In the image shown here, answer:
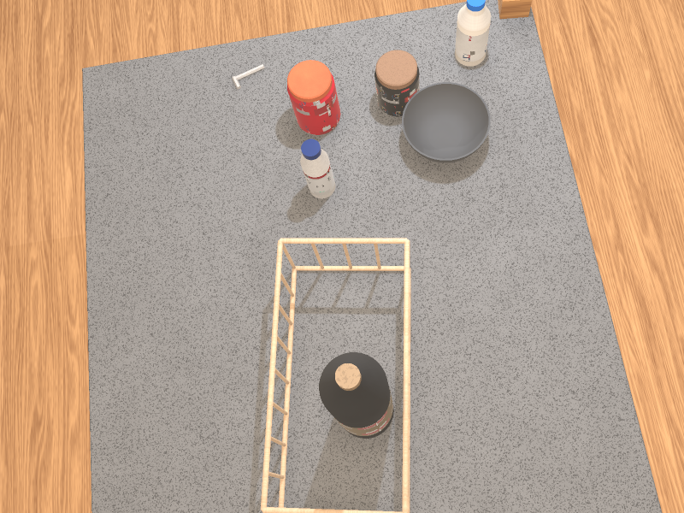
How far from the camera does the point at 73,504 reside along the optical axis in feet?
6.834

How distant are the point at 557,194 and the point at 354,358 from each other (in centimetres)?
52.1

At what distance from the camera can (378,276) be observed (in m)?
1.247

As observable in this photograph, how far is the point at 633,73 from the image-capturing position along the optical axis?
2334mm

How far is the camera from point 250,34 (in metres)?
2.519

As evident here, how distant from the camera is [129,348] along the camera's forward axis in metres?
1.250

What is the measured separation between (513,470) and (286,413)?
0.353 m

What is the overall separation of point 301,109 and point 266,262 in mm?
262

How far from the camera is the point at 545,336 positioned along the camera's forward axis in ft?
3.900

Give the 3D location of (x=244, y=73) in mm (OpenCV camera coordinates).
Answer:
(-180, -335, 1389)

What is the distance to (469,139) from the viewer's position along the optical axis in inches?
51.17

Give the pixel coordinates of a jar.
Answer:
(314, 97)

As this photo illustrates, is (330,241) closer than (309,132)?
Yes

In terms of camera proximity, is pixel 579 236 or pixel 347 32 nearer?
pixel 579 236

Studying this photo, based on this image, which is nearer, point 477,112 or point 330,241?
point 330,241

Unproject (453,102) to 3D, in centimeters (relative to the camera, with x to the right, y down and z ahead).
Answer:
(19.3, -26.8, 131.2)

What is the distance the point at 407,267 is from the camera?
1.097 m

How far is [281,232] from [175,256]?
0.611 feet
